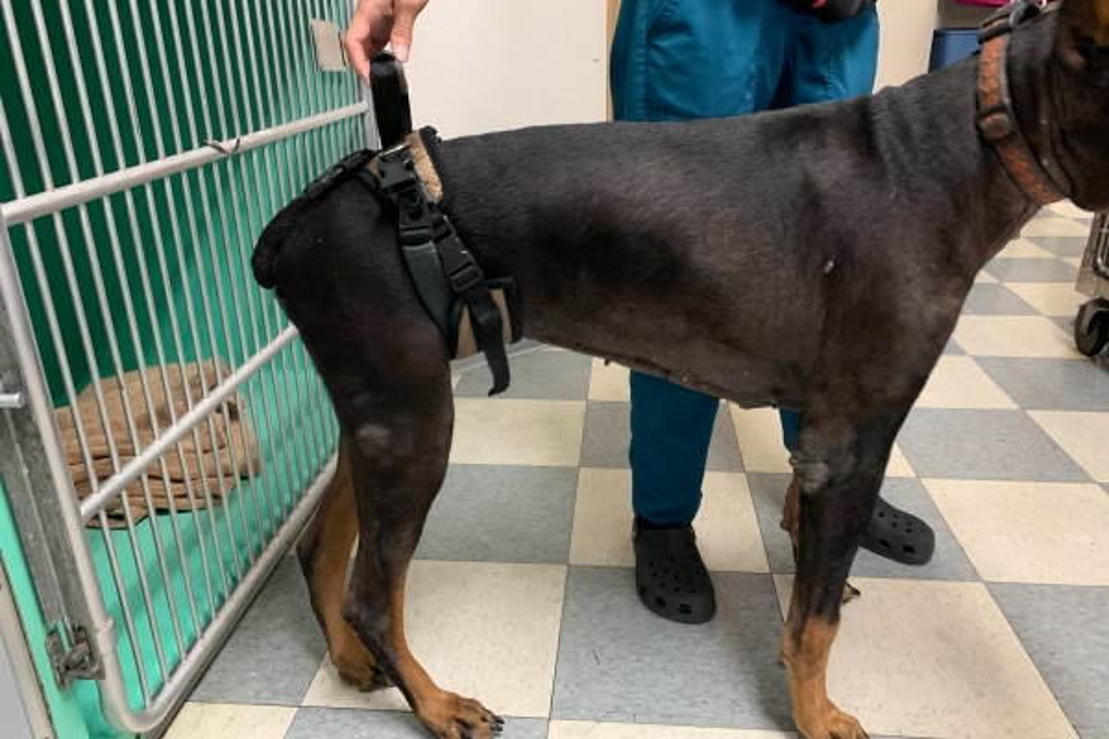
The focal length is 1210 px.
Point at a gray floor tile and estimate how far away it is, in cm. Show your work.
Pixel: (670, 656)
Endpoints: (559, 645), (784, 669)
Span in the image = √((784 − 559)² + (669 − 645)²) = 226 px
Actual span ≈ 29.7 cm
Distance from the camera = focal length × actual span / span in the image = 1210 × 29.7 / 226 = 159.0 cm
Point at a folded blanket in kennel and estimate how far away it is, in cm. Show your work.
Pixel: (146, 422)
Endpoints: (61, 436), (255, 446)
Span in the image = √((255 − 61)² + (446 − 436)²) = 194 px
Actual span ≈ 27.7 cm
Distance from the camera = focal length × actual span / span in the image = 1210 × 27.7 / 194 = 172.8 cm
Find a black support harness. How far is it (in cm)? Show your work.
Pixel: (429, 231)
Endpoints: (374, 61), (507, 387)
Span in the image = √((507 − 374)² + (387 − 61)²) = 352 px
Actual span ≈ 37.2 cm
Distance from the camera = focal length × actual span / span in the image = 1210 × 37.2 / 352 = 127.9 cm
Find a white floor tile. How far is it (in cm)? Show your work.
Pixel: (474, 638)
Endpoints: (305, 695), (560, 608)
Span in the image = √((560 − 305)² + (695 − 608)²) = 269 px
Actual span ≈ 36.7 cm
Distance from the camera = focal length × actual span / span in the image = 1210 × 36.7 / 269 = 165.1 cm
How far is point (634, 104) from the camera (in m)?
1.54
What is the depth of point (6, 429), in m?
1.24
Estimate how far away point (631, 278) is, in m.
1.30
